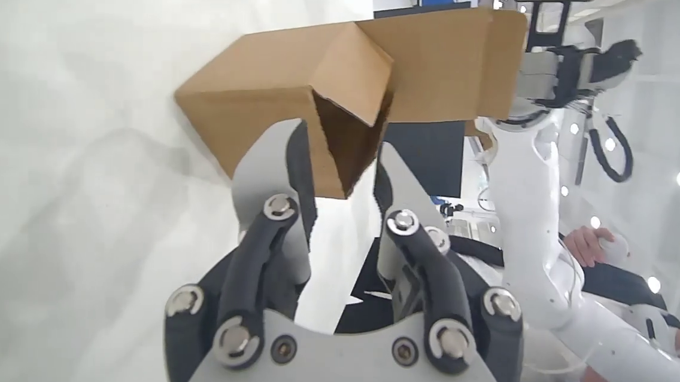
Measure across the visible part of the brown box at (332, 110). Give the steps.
True size ≈ 19.7 cm
Edge pixels: (194, 127), (513, 90)
Apparent size = sqrt((513 - 194)^2 + (127 - 90)^2) = 321 px
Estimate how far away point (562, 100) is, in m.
0.212
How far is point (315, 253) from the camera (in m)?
0.330
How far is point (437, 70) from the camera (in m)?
0.185
